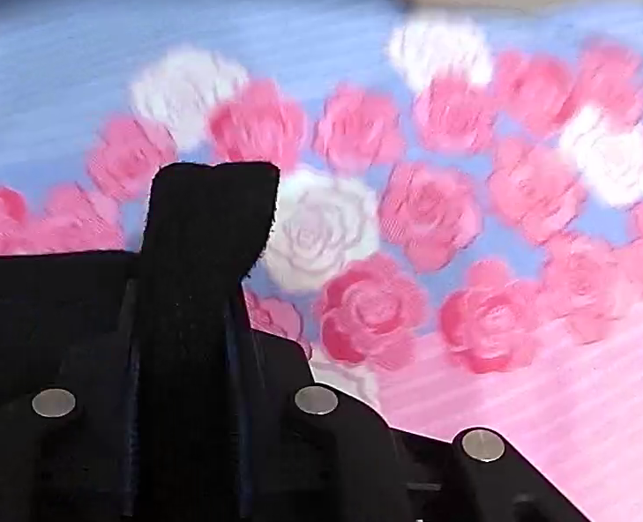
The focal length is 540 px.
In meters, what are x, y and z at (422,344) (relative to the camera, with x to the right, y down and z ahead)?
(0.029, 0.024, 0.154)

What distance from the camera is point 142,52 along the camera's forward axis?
19.5cm

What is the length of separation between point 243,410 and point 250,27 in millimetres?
165

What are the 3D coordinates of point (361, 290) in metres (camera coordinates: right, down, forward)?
(0.012, 0.009, 0.161)

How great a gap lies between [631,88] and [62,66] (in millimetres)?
243

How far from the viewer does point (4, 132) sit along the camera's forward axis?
178 millimetres

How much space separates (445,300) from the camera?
0.16m

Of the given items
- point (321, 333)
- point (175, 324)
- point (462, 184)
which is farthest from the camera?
point (462, 184)

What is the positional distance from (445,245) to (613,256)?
6.3cm

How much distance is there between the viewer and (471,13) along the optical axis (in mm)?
208

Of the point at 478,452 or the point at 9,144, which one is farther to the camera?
the point at 9,144

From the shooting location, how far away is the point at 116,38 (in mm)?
198

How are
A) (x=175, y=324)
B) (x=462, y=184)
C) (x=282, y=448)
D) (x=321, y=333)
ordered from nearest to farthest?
(x=282, y=448) < (x=175, y=324) < (x=321, y=333) < (x=462, y=184)

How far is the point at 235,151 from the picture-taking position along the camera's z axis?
176mm

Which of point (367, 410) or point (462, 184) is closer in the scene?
point (367, 410)

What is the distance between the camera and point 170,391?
11.0 cm

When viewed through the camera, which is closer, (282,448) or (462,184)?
(282,448)

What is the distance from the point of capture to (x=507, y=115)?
19.1cm

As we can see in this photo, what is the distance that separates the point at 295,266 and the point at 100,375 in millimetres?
83

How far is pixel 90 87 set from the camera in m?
0.19

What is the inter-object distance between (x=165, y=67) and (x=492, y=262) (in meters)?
0.14

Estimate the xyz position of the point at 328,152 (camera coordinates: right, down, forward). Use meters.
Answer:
(0.003, -0.036, 0.181)

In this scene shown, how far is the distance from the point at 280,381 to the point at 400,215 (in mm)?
91
